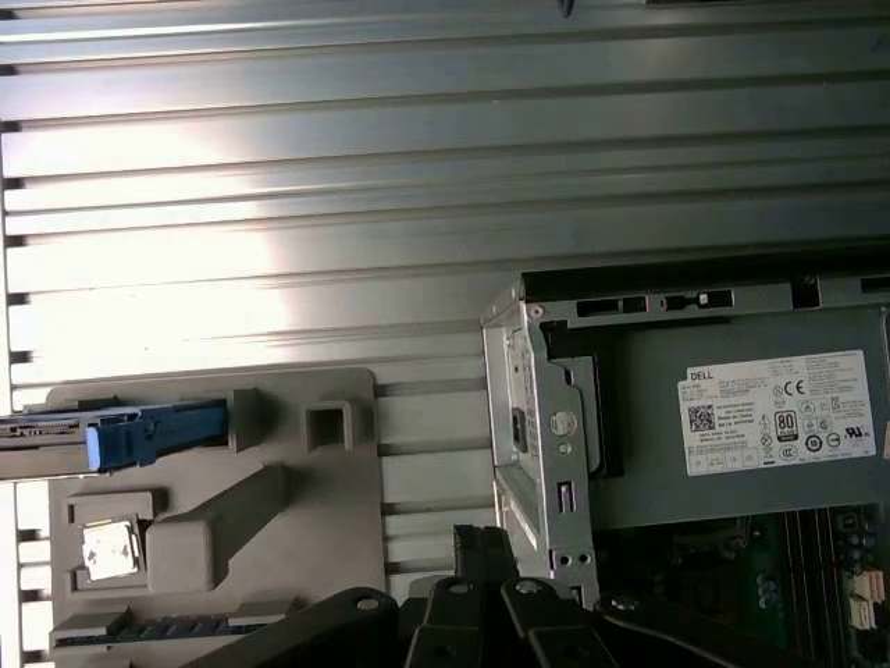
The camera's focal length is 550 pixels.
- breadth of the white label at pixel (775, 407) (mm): 42
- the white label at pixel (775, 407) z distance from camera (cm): 21.8
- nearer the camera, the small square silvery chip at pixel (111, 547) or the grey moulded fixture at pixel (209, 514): grey moulded fixture
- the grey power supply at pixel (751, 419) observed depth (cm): 21.8
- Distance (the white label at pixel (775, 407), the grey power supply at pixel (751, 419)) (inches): 0.4
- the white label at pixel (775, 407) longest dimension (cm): 7.8
